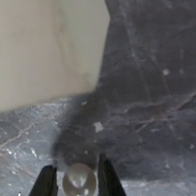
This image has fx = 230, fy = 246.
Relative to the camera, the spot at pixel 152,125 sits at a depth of 8.7 centimetres.
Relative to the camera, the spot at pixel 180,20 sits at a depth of 6.5 centimetres.
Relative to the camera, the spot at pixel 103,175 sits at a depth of 9.2 centimetres.
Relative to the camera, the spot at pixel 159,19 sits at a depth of 6.5 centimetres.
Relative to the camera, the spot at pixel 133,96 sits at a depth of 8.1 centimetres.
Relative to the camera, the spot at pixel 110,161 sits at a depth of 9.7 centimetres.
